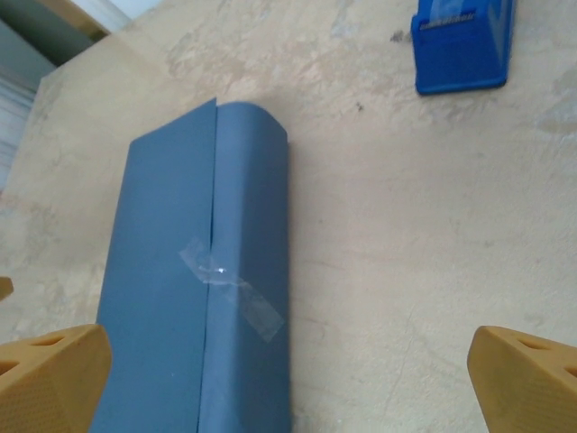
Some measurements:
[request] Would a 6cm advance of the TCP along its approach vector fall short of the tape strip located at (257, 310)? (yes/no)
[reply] yes
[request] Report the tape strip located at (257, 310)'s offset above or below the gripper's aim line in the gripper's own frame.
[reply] down 9.0cm
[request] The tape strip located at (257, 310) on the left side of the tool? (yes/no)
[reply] yes
